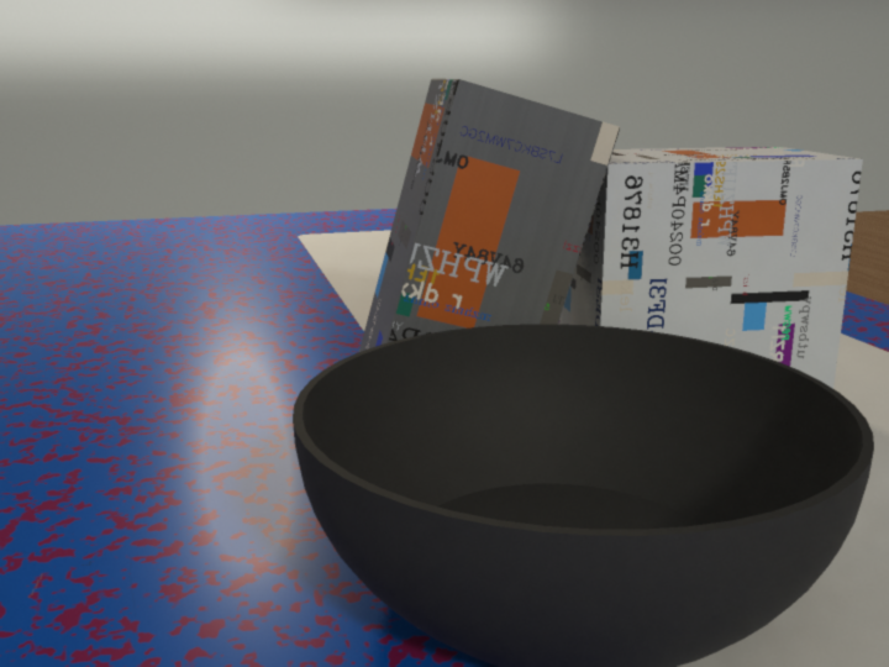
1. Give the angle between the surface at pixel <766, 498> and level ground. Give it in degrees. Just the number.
54
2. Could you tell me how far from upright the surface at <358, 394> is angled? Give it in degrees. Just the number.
8
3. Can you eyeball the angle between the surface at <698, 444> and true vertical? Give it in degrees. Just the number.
31
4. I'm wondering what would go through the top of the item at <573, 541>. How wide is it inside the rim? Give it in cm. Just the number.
11.8
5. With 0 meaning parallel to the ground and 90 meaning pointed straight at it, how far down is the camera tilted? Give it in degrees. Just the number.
16
